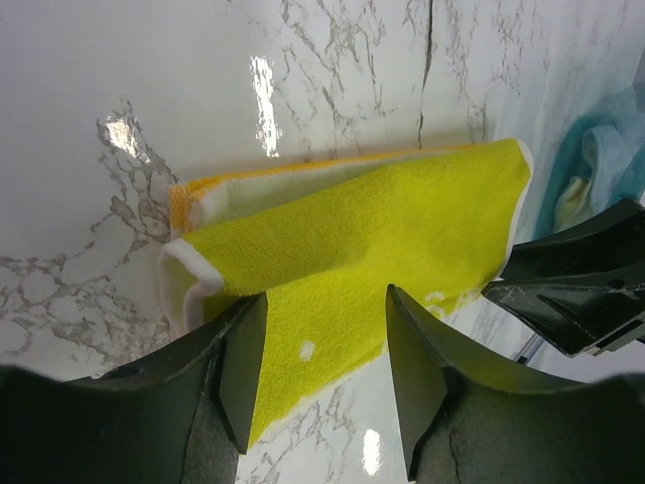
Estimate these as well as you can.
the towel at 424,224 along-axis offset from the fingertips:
6.2 centimeters
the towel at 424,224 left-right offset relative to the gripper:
5.3 centimeters right
